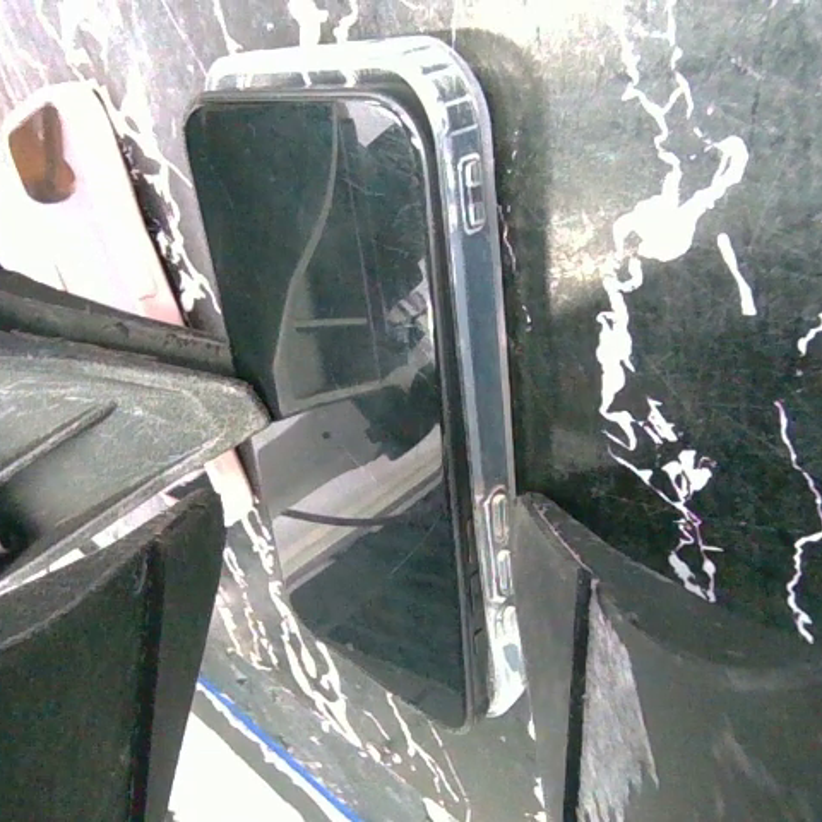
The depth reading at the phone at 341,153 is 0.13 m.
